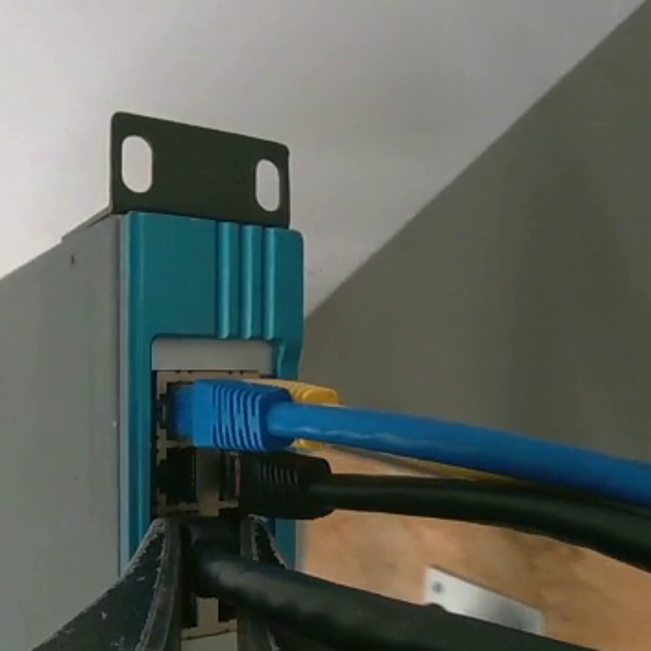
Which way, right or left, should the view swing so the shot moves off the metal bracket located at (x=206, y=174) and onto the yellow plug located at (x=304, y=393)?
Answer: Right.
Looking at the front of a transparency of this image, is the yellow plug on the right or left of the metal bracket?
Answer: Right.
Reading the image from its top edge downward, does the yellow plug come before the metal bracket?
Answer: No.
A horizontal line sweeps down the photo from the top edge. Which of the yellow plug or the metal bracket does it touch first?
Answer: The metal bracket.
